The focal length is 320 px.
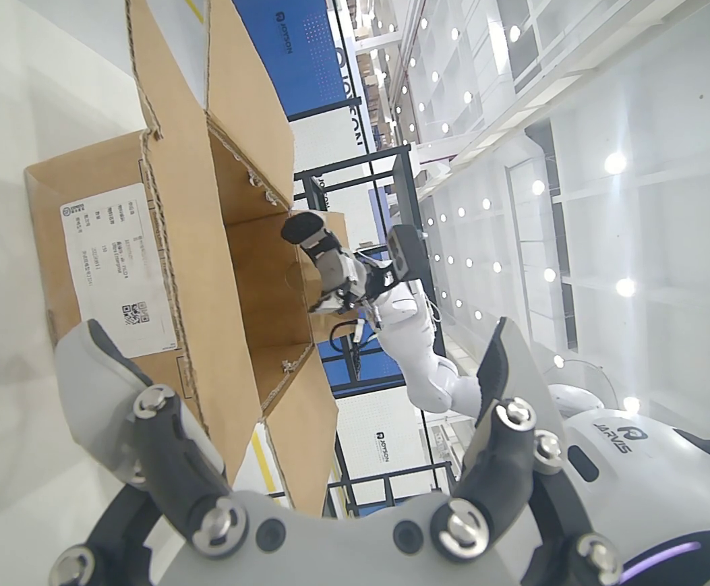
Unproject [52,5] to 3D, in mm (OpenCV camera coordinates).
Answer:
(-1094, -1052, 1032)

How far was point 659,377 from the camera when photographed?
13.150 ft

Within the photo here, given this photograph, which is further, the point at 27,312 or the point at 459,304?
the point at 459,304

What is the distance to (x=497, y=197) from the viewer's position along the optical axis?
19.049ft

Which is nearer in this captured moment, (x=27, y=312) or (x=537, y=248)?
(x=27, y=312)

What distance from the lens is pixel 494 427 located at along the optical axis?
75 mm

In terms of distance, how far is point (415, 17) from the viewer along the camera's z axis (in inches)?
217.43

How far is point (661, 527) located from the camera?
325mm

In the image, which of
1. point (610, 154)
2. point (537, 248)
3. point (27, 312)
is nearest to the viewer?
point (27, 312)

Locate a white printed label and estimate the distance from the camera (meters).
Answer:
(112,270), 0.237 meters

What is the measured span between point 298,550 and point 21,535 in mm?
257

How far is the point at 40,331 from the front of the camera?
22.5 cm

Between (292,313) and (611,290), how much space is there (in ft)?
17.214

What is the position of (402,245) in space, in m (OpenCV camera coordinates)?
(0.058, -0.058, 0.397)

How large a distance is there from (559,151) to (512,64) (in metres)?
1.419

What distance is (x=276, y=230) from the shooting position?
20.90 inches

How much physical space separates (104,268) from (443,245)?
7343mm

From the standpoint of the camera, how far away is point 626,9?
3079mm
